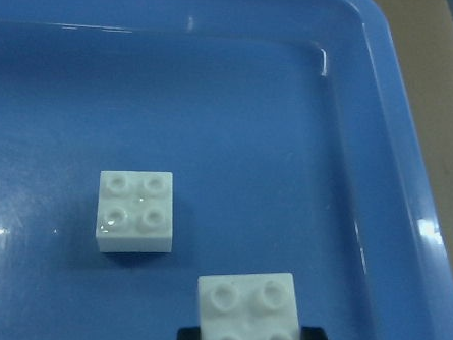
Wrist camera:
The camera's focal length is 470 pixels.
Prompt: In the camera view, which way is the block at (135, 199) from the blue tray at (45, 69): left or right?
Response: right

Prompt: Is the block at (135, 199) too big across to fit between gripper fingers set to 6 cm?
Response: no

Prompt: To get to the block at (135, 199), does the blue tray at (45, 69) need to travel up or down in the frame?
Response: down

